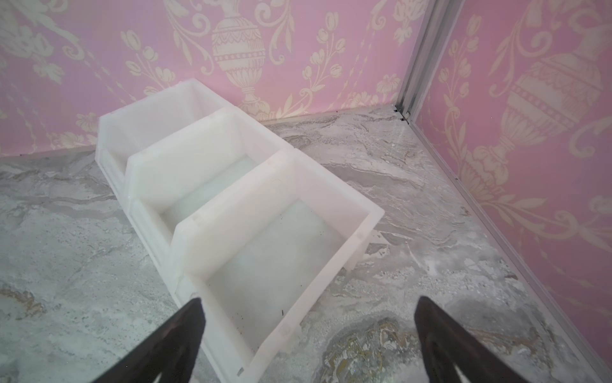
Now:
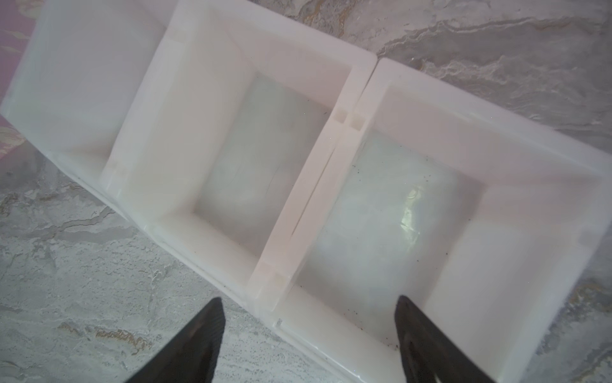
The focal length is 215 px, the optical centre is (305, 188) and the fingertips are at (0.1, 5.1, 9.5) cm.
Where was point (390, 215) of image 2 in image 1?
[290, 250]
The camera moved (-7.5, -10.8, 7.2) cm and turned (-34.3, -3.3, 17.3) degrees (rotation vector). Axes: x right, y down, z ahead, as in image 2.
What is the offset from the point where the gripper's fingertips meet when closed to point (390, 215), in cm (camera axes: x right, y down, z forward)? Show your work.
Match in image 1: (290, 250)
Lens distortion: small
Without the rotation = (290, 250) rotated by (34.3, 3.3, -17.3) degrees = (302, 119)
Parallax in y = 119 - 215 = -96 px
Pixels from centre = 119 - 188 = -69 px
Depth = (focal length * move down - pixels from centre * move ahead) / parallax = (215 * (-10.8) - (-69) * 7.2) / (-96) = (-2322 - (-496.8)) / (-96) = -1825.2 / (-96) = 19.0 cm
Right of the camera ~ 7.5 cm
Down from the camera ~ 2.2 cm
From the fingertips = (right, down, depth) - fingertips = (7.5, 2.2, 19.0) - (0.1, 5.1, 9.5) = (7.4, -2.9, 9.5) cm
Between the fingers? no
